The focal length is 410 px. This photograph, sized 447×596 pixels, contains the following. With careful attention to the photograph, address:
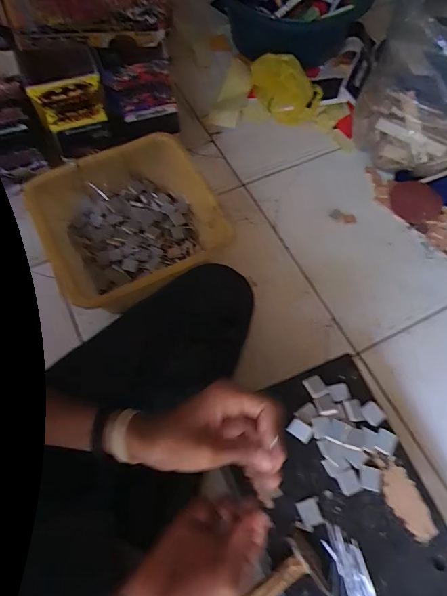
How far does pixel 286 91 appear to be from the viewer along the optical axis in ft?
2.81

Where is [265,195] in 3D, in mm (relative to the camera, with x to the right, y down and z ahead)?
(84, -204, 806)

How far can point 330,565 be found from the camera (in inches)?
17.09

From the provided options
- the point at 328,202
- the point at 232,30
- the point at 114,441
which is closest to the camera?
the point at 114,441

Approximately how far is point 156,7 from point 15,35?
24.1 cm

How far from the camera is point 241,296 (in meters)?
0.57

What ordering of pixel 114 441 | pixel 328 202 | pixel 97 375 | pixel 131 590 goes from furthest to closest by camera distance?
pixel 328 202, pixel 97 375, pixel 114 441, pixel 131 590

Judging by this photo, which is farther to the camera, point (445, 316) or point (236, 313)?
point (445, 316)

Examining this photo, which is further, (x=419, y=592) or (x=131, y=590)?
(x=419, y=592)

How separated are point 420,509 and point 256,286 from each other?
0.41 m

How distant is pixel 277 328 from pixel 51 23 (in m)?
0.64

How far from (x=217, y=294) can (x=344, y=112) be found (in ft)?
1.87

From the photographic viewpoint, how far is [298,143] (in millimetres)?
853

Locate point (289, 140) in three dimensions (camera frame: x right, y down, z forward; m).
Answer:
(0.139, -0.331, 0.852)

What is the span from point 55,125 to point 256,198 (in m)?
0.39

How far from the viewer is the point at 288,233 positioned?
30.26 inches

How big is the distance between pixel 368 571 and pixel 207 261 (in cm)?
42.5

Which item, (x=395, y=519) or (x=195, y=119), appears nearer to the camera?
(x=395, y=519)

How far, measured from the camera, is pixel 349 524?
0.45 m

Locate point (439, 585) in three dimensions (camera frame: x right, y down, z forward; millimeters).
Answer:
(229, 305, 430)

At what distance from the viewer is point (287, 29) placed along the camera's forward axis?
0.89m

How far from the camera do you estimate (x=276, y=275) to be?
738mm

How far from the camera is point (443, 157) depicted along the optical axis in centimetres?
74.1
